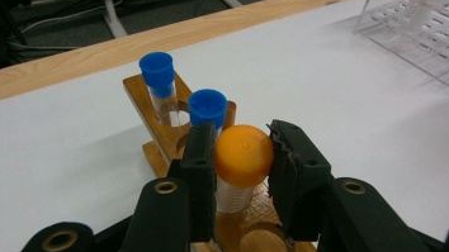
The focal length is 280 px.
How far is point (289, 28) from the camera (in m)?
0.396
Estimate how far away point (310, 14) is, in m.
0.424
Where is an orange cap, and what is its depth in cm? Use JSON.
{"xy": [244, 146], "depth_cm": 8.8}
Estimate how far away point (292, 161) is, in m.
0.077
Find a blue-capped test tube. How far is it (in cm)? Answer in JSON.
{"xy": [156, 63], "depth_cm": 13.4}
